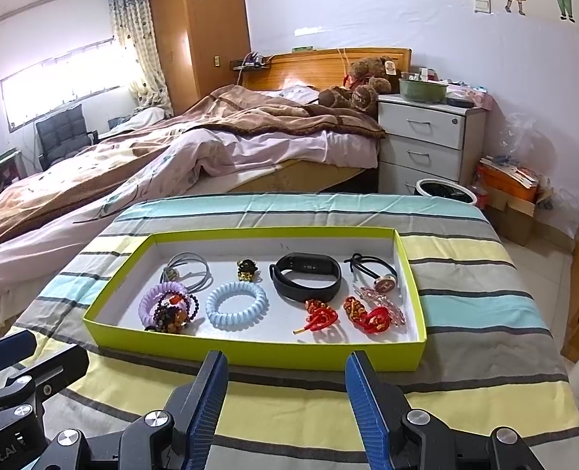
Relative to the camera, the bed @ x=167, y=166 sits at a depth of 76.5 centimeters.
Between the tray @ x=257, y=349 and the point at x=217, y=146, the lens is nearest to the tray @ x=257, y=349.
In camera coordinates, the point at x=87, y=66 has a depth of 213.6 centimeters.
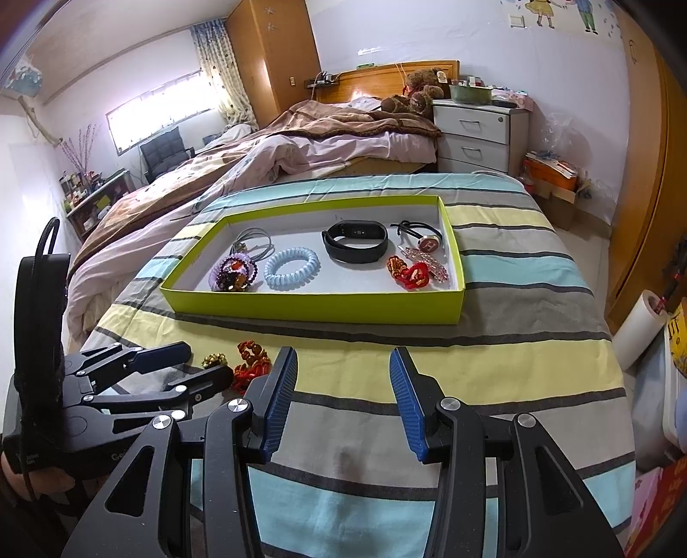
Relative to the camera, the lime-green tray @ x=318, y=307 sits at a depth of 18.9 centimeters.
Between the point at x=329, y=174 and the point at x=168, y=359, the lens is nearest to the point at x=168, y=359.
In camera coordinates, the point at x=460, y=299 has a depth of 16.1 centimeters.
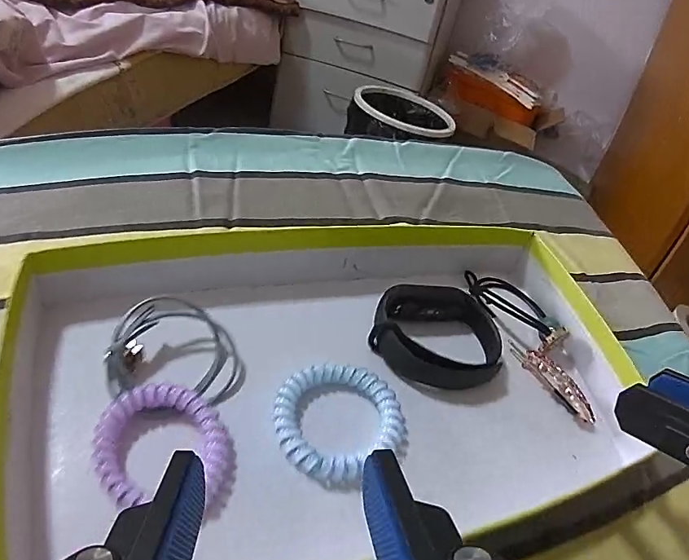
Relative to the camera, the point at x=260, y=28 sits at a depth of 108.6 centimeters.
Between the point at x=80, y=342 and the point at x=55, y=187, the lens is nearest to the point at x=80, y=342.
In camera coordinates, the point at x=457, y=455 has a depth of 20.1 centimeters.
